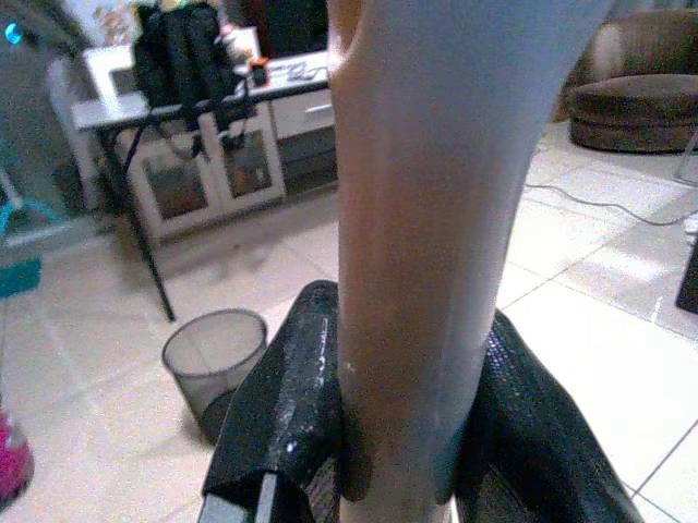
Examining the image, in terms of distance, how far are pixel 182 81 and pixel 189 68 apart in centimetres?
3.7

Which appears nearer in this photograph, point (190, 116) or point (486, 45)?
point (486, 45)

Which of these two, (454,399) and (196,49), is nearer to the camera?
(454,399)

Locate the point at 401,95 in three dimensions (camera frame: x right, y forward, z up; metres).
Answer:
(0.006, 0.059, 0.022)

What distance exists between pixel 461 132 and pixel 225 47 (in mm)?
1356

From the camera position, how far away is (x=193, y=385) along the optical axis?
2.966ft

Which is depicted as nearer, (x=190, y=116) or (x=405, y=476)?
(x=405, y=476)

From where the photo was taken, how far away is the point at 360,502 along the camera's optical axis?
0.233 ft

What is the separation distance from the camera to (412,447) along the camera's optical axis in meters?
0.062

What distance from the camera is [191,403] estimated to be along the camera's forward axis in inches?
37.30

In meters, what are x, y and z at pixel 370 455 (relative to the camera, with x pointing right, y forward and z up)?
(0.002, 0.062, -0.027)

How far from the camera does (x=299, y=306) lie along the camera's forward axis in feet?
0.275

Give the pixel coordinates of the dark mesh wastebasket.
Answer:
(214, 365)

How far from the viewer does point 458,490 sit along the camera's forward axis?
71mm

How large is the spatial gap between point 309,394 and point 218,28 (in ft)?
4.423

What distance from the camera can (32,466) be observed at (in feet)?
3.294

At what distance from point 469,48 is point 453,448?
0.054 metres

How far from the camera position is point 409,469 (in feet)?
0.212
